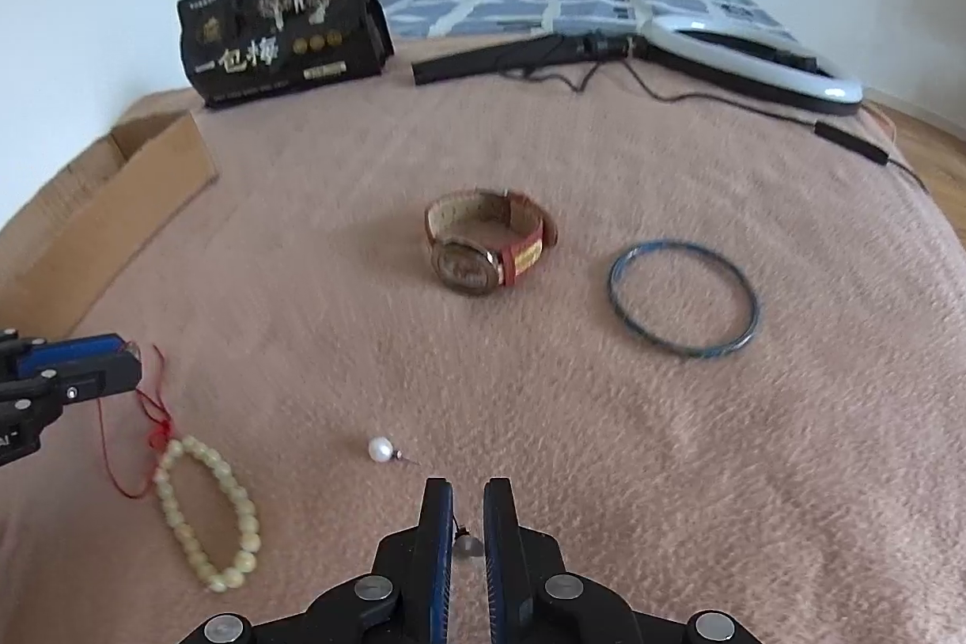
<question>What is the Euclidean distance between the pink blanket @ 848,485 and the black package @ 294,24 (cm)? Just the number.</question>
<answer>56.2</answer>
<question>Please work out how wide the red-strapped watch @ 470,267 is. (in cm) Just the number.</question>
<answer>5.8</answer>
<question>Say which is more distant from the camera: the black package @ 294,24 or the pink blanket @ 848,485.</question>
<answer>black package</answer>
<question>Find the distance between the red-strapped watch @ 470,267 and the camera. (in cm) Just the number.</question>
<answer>20.8</answer>
